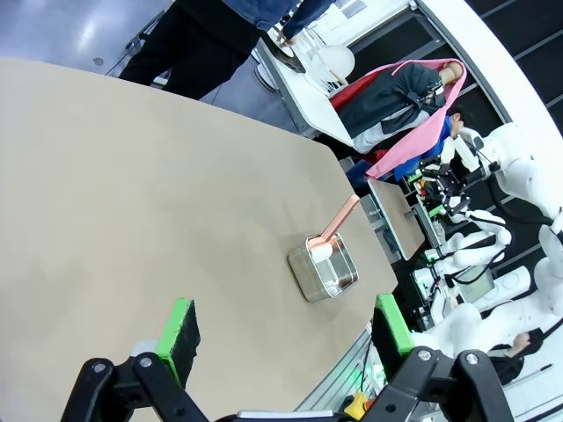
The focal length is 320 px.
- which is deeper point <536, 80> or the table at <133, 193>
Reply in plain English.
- I think point <536, 80>.
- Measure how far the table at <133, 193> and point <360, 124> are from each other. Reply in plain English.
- Estimated: 179.9 centimetres.
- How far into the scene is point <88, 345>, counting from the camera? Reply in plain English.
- I'd say 25.6 centimetres.
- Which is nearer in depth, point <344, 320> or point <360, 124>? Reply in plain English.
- Point <344, 320>, it seems.
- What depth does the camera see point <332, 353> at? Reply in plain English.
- About 57.7 centimetres.
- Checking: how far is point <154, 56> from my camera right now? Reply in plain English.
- It's about 101.3 centimetres away.
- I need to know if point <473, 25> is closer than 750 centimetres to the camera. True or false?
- True
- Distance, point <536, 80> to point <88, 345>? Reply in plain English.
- Looks like 512.9 centimetres.
